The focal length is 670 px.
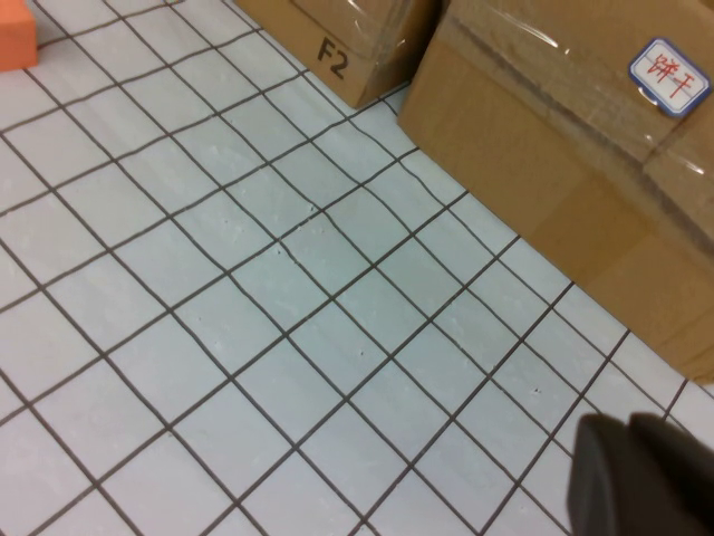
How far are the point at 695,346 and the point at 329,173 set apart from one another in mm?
256

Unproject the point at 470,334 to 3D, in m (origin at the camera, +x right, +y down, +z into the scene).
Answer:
(0.070, 0.031, 0.411)

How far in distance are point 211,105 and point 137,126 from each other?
2.05 inches

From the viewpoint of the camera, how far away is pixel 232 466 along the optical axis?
0.322 metres

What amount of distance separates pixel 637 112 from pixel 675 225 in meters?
0.070

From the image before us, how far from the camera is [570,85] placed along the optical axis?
1.236ft

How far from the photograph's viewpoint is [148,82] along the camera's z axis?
1.414 feet

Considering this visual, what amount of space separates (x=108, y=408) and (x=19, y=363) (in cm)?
4.5

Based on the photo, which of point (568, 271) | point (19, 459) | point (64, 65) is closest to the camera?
point (19, 459)

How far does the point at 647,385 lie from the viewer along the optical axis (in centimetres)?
43.7

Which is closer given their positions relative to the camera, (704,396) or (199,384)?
(199,384)

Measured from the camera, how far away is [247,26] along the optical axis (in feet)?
1.605

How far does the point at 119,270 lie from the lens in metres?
0.355

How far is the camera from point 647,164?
37.5 cm

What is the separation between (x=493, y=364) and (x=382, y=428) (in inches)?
3.45

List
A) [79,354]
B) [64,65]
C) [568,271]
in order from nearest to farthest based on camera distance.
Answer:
[79,354]
[64,65]
[568,271]

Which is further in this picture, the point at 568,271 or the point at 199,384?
the point at 568,271

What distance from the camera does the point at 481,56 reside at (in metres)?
0.403

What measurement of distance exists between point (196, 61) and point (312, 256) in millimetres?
163

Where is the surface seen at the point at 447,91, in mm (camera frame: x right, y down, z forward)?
(60, -123, 435)

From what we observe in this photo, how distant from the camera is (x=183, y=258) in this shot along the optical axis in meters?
0.372

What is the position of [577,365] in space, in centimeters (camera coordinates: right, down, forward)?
(14.0, 5.2, 42.7)
